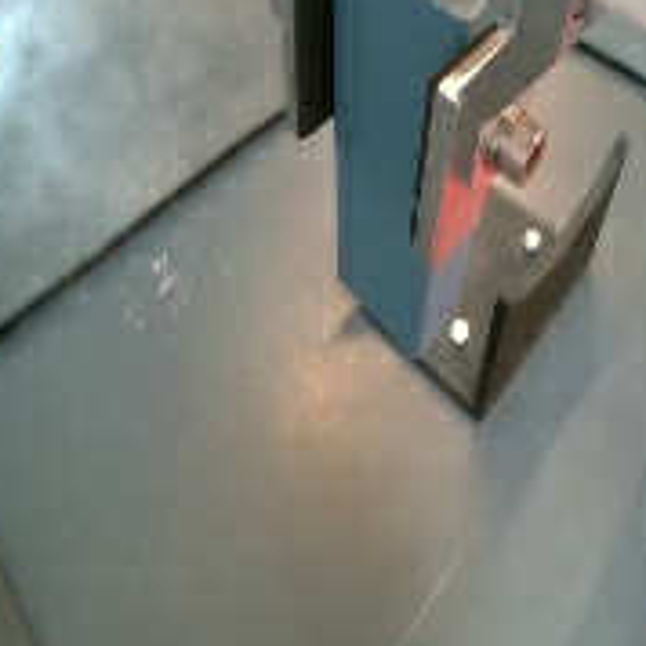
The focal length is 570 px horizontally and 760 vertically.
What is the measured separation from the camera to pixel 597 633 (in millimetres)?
251

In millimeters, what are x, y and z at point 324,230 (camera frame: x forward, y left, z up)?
(376, -2, 46)

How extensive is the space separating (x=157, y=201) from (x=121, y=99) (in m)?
0.054

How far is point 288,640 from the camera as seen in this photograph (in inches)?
10.05

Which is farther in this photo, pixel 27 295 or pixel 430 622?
pixel 27 295

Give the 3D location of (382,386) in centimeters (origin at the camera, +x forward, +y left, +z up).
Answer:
(31.6, -3.3, -2.6)

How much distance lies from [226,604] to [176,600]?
2.3 cm

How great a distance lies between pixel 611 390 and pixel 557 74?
23.4 cm

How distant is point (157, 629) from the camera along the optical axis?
0.260m

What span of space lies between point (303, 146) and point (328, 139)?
0.065ft

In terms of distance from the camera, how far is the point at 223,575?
10.63 inches

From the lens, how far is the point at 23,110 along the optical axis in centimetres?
34.2

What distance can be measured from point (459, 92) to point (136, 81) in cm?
32.0

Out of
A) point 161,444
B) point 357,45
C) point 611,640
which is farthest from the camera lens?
point 161,444

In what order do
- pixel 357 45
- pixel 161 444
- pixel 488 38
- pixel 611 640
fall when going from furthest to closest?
1. pixel 161 444
2. pixel 611 640
3. pixel 357 45
4. pixel 488 38

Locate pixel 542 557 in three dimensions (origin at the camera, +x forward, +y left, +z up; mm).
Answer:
(268, -104, -82)

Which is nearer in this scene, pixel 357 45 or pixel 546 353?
pixel 357 45

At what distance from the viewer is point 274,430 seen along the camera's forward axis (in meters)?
0.306

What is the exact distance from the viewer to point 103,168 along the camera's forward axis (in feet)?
1.190

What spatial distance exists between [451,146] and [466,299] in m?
0.231

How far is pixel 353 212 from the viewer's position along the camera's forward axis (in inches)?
6.79

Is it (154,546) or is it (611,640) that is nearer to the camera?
(611,640)

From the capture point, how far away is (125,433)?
1.010 feet
